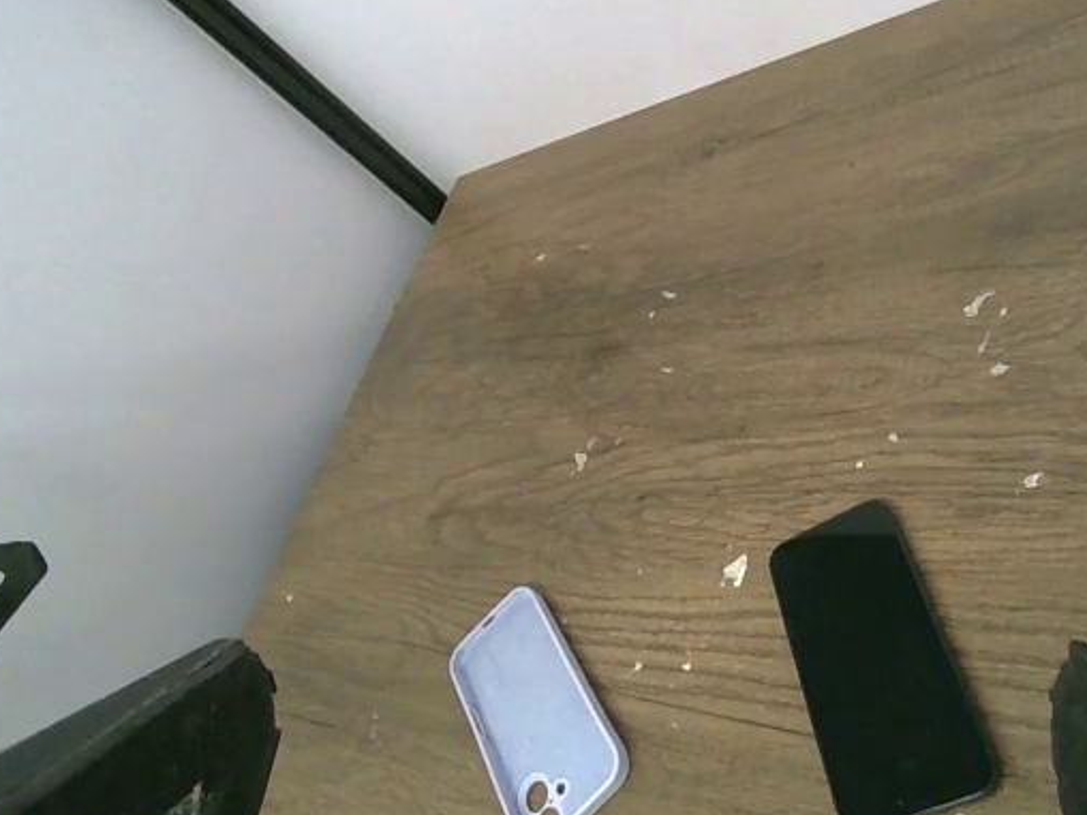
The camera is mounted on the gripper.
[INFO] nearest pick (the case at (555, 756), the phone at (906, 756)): phone
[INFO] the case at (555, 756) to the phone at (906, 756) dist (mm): 204
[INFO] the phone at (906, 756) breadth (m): 0.07
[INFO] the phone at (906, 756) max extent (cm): 14
